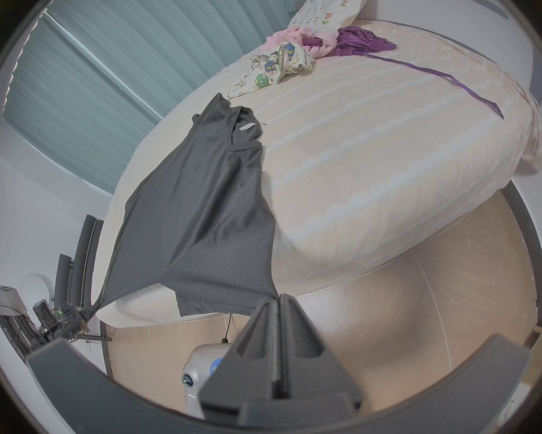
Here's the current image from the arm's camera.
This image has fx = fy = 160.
<question>Can you see whether point x=284, y=72 or point x=258, y=149 is farther from the camera?</question>
<answer>Point x=284, y=72</answer>
<question>how far away is point x=329, y=198 from the camera in this shot
Answer in centimetres.</question>
<answer>17.2 centimetres</answer>
<question>What is the range offset of point x=148, y=184 behind point x=321, y=204? Answer in centimetres.</question>
<answer>27.3 centimetres</answer>
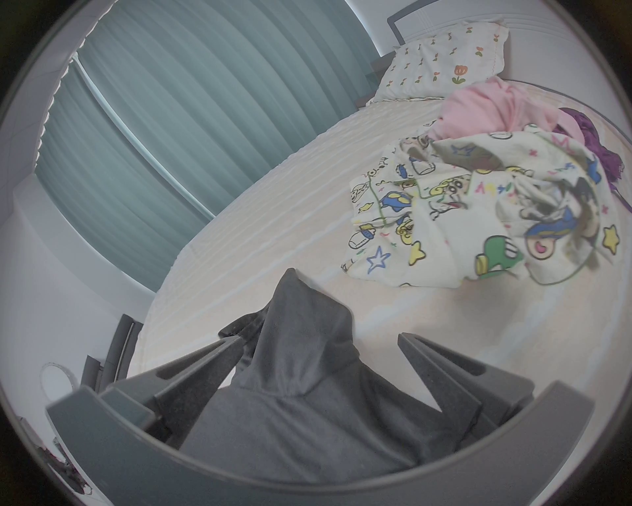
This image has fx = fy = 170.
<question>Can you see whether point x=270, y=210 or point x=213, y=208 is farther from the camera?</question>
<answer>Point x=213, y=208</answer>
<question>how far away is point x=359, y=114 from the camera in this shot
Answer in centimetres.</question>
<answer>68.9 centimetres</answer>
<question>What is the range offset of point x=370, y=173 behind point x=216, y=348? Answer in centimetres.</question>
<answer>20.3 centimetres</answer>
